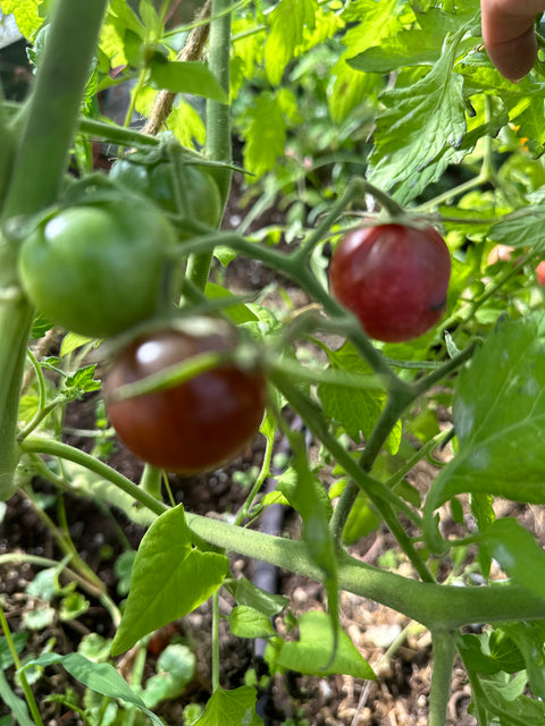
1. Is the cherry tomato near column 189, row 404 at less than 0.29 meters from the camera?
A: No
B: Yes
B
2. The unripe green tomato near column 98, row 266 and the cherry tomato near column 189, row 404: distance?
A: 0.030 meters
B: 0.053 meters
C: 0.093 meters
A
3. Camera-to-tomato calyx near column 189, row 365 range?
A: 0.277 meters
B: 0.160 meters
B
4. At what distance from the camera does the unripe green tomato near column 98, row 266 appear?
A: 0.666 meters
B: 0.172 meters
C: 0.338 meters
B
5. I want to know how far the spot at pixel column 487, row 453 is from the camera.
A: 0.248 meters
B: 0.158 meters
A
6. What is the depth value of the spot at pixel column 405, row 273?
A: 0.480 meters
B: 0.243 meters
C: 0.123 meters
B
